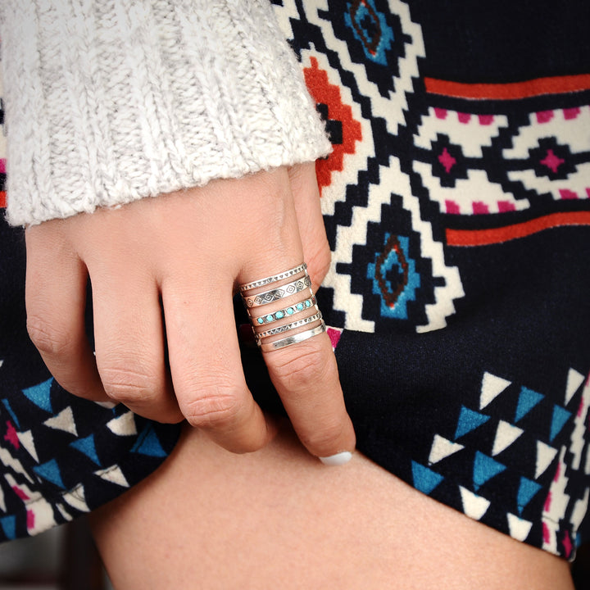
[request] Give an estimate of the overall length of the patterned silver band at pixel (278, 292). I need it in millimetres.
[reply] About 19 mm
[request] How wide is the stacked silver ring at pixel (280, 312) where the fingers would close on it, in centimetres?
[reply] About 2.0 cm
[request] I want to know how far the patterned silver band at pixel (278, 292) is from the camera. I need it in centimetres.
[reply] About 24.7 cm
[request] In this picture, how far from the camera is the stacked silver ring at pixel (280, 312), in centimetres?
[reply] About 24.8 cm
